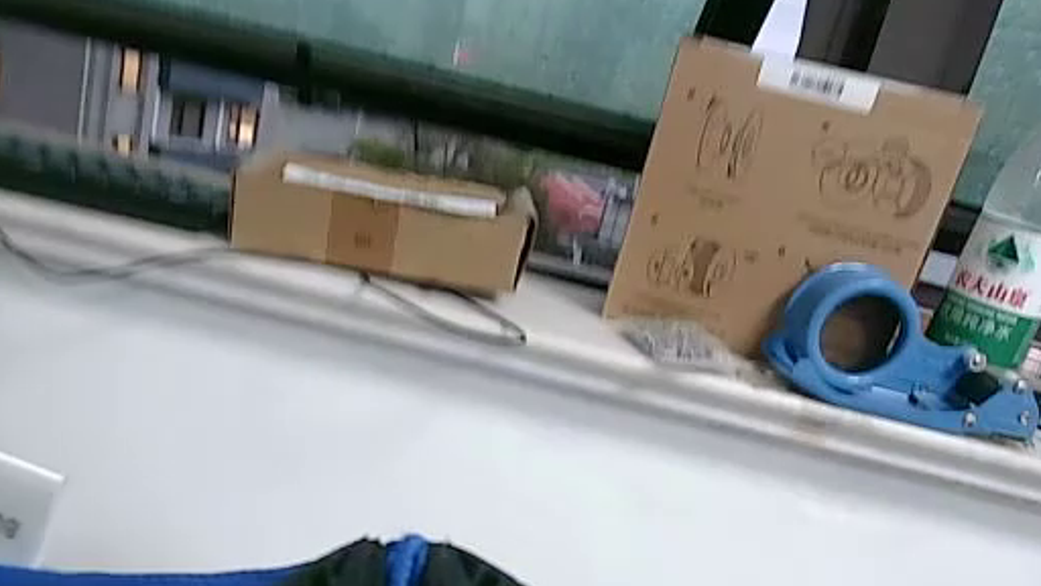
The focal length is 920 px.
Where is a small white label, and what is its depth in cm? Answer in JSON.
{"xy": [810, 80], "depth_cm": 58.5}
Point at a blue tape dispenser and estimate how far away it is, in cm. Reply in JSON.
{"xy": [932, 385], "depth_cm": 60.3}
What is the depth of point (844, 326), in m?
0.610
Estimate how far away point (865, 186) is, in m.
0.599
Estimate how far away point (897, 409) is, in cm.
59.4
